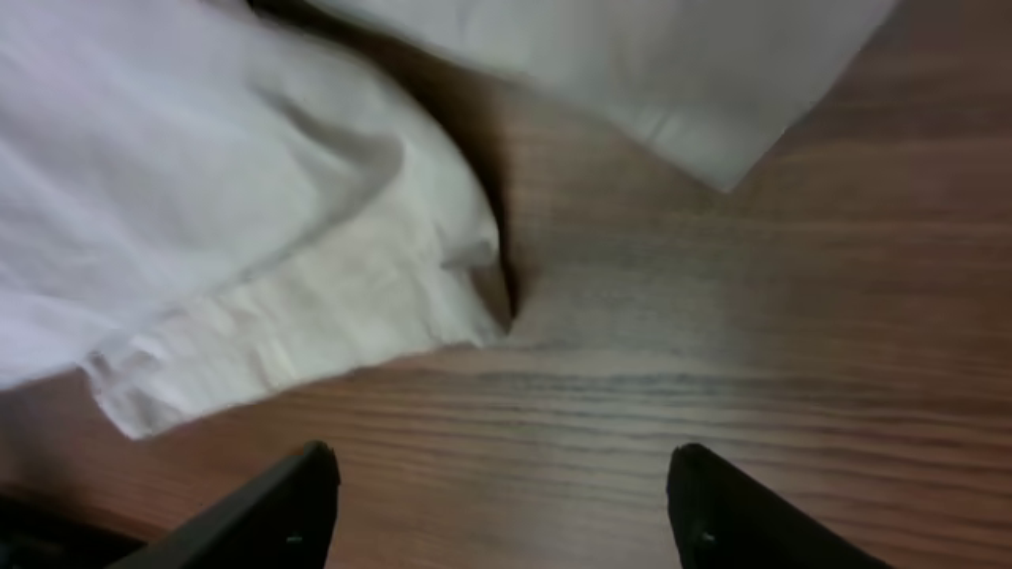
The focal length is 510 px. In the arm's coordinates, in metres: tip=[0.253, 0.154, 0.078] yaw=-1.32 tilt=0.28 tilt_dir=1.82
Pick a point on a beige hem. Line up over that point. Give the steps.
Beige hem: pixel (301, 316)
Spot straight below the gripper: (577, 276)
Error right in the image ≈ -0.112 m
Error up in the image ≈ -0.031 m
Image right, in the arm's axes = (cos(yaw), sin(yaw)) = (cos(-1.32), sin(-1.32)) = (0.248, -0.969)
Image up, in the arm's axes = (-sin(yaw), cos(yaw)) = (0.969, 0.248)
Move = error right * image right + error up * image up = -0.112 * (0.248, -0.969) + (-0.031) * (0.969, 0.248) = (-0.058, 0.101) m
Goal = tip + move = (0.253, 0.154) + (-0.058, 0.101) = (0.195, 0.255) m
Distance to move = sqrt((-0.058)^2 + 0.101^2) = 0.116 m
Lined up already (within 0.02 m)? 0.116 >= 0.02, so no
